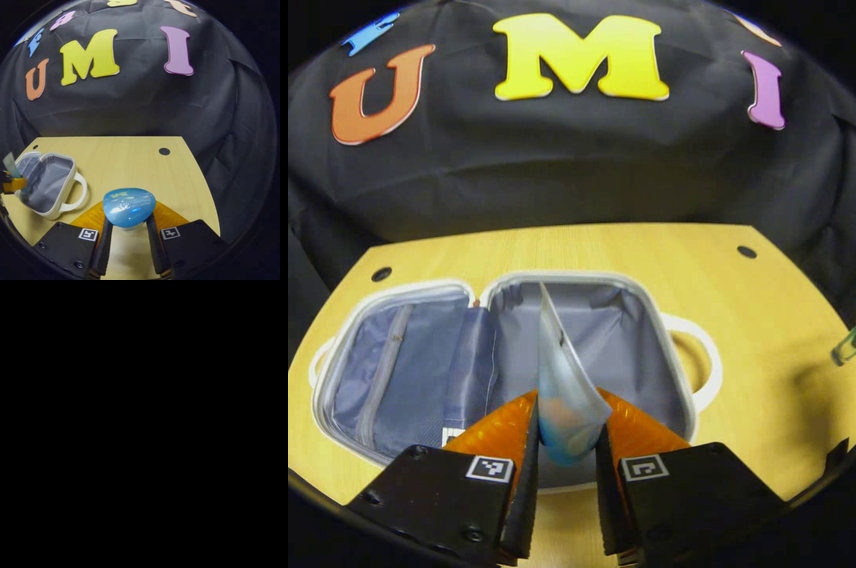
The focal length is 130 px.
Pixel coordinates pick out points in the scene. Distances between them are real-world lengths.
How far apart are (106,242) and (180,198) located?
0.350 metres

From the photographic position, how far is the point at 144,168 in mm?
485

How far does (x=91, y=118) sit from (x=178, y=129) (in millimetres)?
503

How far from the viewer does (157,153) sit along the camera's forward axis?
22.43 inches

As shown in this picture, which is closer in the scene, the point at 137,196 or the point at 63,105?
the point at 137,196

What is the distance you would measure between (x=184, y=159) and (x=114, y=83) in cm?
52.4

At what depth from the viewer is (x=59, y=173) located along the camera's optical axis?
0.403 metres

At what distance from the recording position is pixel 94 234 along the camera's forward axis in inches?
2.28

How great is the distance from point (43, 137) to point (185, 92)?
98.5 cm

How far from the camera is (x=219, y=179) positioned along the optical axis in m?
0.804

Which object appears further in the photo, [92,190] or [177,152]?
[177,152]

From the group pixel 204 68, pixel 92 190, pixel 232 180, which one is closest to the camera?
pixel 92 190

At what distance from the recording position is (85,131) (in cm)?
72.6

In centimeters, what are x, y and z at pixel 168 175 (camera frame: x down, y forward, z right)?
(14.3, 44.7, 10.7)

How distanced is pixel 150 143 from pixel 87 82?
0.496 metres

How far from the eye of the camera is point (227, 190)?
708 millimetres

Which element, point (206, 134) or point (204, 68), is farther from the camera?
point (206, 134)

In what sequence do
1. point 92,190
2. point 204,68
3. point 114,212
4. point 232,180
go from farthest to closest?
point 232,180
point 204,68
point 92,190
point 114,212

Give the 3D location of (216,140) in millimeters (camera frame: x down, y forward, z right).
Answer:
(-12, 758, 516)

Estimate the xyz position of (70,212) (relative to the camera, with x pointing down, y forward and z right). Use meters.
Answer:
(0.252, 0.287, -0.211)

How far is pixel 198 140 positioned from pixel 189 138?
6.9 centimetres

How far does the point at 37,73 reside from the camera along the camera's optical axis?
0.509 metres

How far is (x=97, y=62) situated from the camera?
514 millimetres
